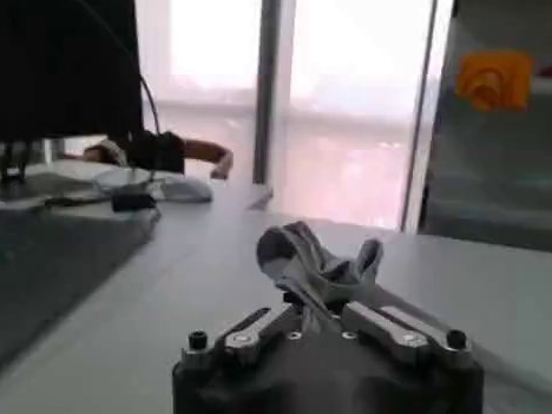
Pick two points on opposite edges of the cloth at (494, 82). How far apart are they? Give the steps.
True span ≈ 15.1 cm
Opposite edges: (494, 51), (494, 109)
Apparent span = 109 - 51 = 58 px
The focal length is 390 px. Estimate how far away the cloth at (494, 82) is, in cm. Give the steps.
Depth = focal length × true span / apparent span = 390 × 15.1 / 58 = 101.5 cm
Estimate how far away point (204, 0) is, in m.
1.798
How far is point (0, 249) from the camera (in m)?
0.450
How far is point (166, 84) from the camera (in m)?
1.944
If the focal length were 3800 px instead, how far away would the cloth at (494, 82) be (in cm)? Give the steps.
Depth = focal length × true span / apparent span = 3800 × 15.1 / 58 = 989.3 cm
